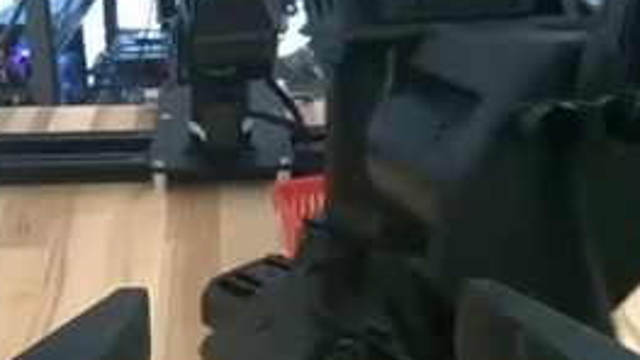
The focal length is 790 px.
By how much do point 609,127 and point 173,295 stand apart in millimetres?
387

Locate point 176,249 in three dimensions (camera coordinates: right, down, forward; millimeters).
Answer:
(-109, 52, 589)

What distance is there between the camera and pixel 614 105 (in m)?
0.201

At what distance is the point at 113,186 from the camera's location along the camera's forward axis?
68.1 centimetres

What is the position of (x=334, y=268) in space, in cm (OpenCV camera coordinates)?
(0.4, 3.2, 28.7)

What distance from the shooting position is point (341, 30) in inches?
9.58

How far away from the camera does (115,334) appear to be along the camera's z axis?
8.5cm

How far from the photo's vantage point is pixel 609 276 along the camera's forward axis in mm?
212

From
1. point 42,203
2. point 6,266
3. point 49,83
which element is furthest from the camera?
point 49,83

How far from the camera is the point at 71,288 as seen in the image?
53.9 centimetres

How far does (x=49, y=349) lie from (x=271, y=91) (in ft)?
2.219

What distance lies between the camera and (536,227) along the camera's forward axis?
0.203 metres

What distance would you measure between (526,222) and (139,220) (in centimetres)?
47.0

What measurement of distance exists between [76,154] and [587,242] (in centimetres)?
57.9

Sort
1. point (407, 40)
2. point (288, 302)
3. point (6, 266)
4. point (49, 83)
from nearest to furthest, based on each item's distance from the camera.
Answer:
point (407, 40) < point (288, 302) < point (6, 266) < point (49, 83)

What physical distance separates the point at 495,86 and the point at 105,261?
428 mm

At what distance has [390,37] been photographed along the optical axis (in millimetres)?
241

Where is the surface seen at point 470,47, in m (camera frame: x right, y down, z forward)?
(0.040, -0.036, 0.216)

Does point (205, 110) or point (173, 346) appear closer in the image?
point (173, 346)

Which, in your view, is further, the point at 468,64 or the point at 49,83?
the point at 49,83

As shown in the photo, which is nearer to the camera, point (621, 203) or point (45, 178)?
point (621, 203)

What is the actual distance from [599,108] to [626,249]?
40mm

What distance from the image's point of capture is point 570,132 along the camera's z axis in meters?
0.197
